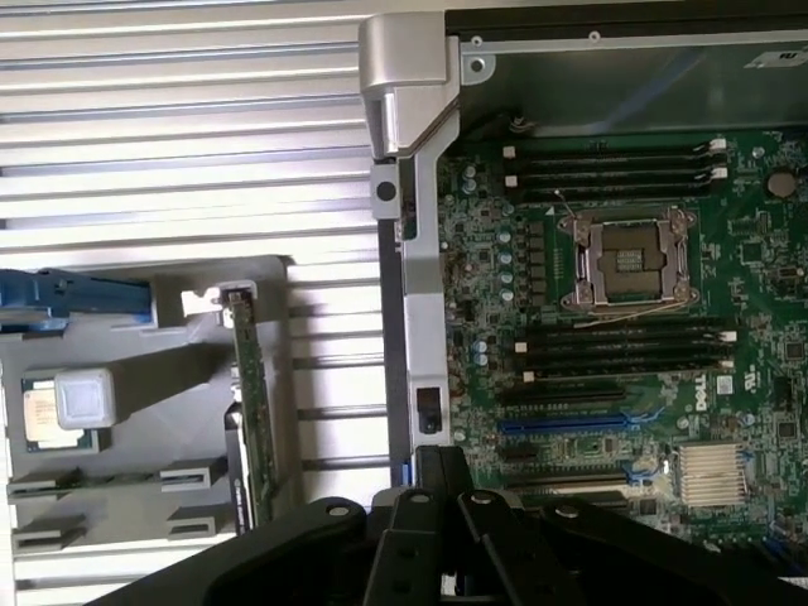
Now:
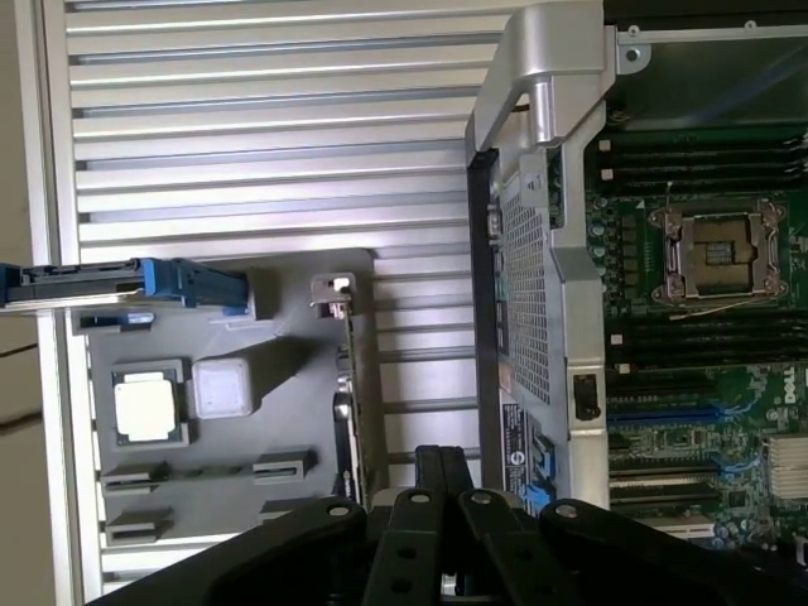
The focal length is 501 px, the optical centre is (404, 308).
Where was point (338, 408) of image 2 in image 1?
[231, 416]
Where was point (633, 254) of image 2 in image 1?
[541, 261]
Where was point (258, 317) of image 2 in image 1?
[161, 324]
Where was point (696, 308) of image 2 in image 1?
[606, 316]
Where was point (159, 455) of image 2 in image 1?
[72, 462]
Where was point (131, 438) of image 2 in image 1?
[41, 445]
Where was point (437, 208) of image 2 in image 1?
[349, 215]
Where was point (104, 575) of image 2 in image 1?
[17, 582]
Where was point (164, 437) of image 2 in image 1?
[74, 444]
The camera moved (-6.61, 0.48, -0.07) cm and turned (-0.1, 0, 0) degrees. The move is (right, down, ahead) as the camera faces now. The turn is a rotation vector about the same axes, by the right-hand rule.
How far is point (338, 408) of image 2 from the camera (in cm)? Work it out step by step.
Same point in image 1: (231, 416)
Lens distortion: small
Corrected for the turn = (231, 416) rotated by (0.1, 0, 0) degrees = (231, 415)
Shift in x = 231 - 338 = -107 px
Pixels from centre = 231 - 404 = -173 px
Depth = (focal length * move right - pixels from centre * move ahead) / shift = (501 * (-6.61) - (-173) * (-0.07)) / (-107) = (-3311.61 - 12.11) / (-107) = -3323.72 / (-107) = 31.1 cm
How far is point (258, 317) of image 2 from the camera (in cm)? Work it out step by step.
Same point in image 1: (161, 324)
Lens distortion: small
Corrected for the turn = (161, 324) rotated by (0.1, 0, 0) degrees = (161, 323)
Shift in x = 161 - 258 = -97 px
Pixels from centre = 161 - 404 = -243 px
Depth = (focal length * move right - pixels from centre * move ahead) / shift = (501 * (-6.61) - (-243) * (-0.07)) / (-97) = (-3311.61 - 17.01) / (-97) = -3328.62 / (-97) = 34.3 cm
